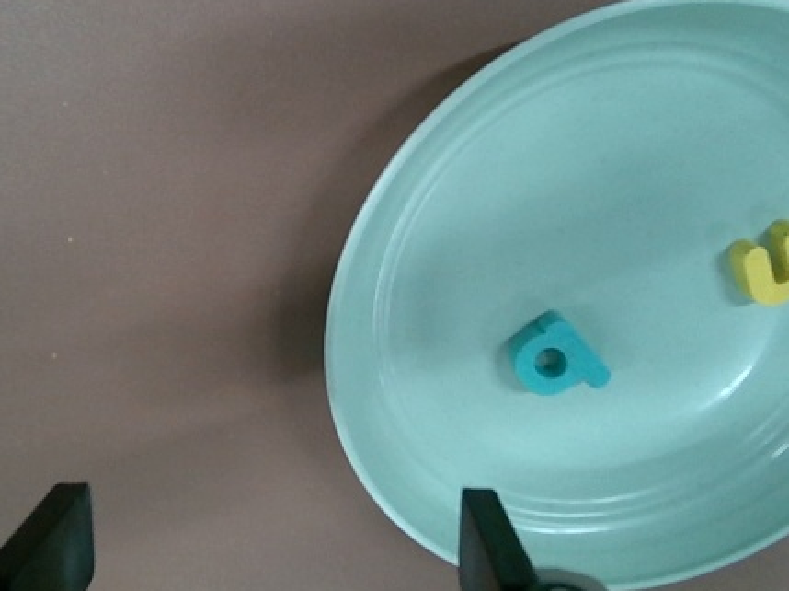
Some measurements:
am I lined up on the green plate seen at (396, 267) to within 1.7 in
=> nope
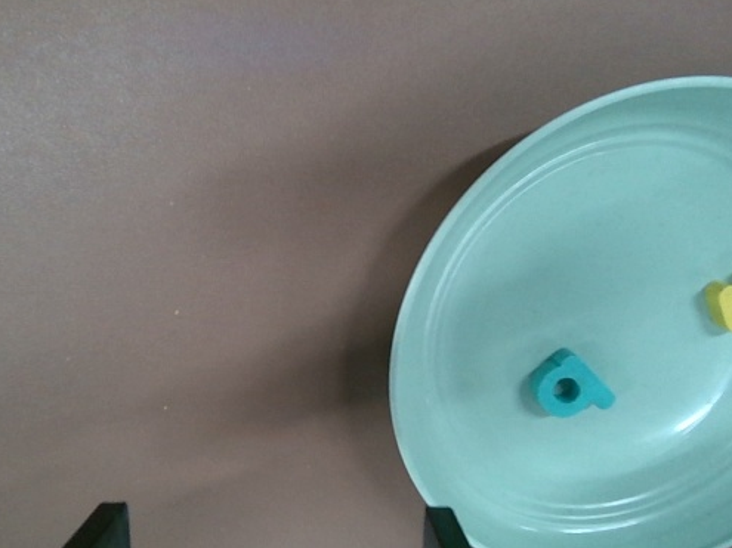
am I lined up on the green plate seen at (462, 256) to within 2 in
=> nope
